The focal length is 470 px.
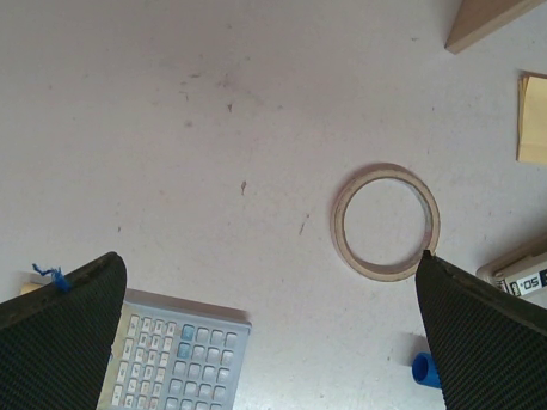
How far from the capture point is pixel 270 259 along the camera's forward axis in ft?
1.200

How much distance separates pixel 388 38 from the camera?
397 millimetres

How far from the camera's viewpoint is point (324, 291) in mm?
374

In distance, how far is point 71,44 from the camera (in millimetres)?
341

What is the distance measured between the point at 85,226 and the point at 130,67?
4.81 inches

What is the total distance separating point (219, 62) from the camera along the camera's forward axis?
1.196 feet

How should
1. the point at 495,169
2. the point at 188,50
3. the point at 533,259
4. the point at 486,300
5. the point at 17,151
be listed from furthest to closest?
1. the point at 495,169
2. the point at 533,259
3. the point at 188,50
4. the point at 17,151
5. the point at 486,300

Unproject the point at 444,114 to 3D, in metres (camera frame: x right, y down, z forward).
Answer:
(0.148, -0.079, 0.405)

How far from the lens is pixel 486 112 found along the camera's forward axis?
16.31 inches

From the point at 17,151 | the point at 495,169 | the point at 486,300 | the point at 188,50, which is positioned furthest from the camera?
the point at 495,169

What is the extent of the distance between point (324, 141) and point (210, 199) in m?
0.103

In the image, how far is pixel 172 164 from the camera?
353 mm

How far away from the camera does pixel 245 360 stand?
35.8 centimetres

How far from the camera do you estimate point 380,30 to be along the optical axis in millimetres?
395

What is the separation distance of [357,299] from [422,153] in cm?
13.5

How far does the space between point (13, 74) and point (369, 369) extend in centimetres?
35.0

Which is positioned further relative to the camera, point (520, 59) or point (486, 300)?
point (520, 59)

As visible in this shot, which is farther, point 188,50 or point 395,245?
point 395,245

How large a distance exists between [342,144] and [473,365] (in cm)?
28.9

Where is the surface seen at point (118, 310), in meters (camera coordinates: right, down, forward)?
(-0.048, 0.033, 0.145)

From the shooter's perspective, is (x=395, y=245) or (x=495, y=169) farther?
(x=495, y=169)

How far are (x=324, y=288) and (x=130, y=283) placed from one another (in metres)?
0.148

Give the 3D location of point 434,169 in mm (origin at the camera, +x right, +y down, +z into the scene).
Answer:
(137, -31, 400)
